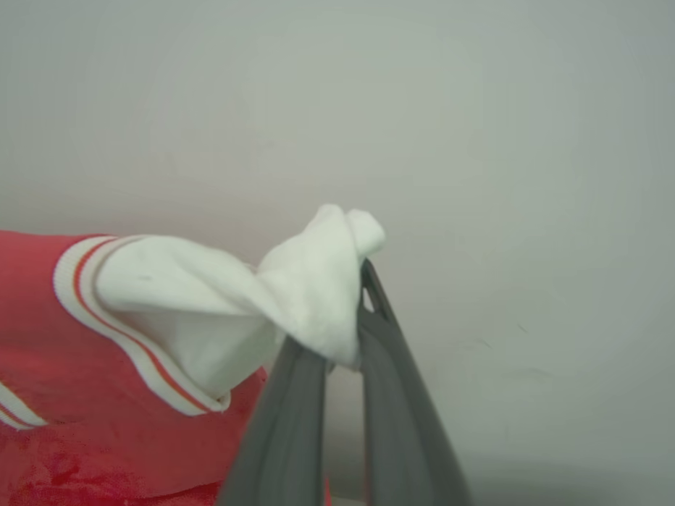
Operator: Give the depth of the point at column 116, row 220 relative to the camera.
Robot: 0.300 m
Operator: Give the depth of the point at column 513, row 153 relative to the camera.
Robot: 0.227 m
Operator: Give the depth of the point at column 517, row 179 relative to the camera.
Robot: 0.235 m
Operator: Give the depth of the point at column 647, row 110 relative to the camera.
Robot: 0.202 m
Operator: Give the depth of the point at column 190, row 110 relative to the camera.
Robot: 0.242 m
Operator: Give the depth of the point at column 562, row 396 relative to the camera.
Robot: 0.337 m
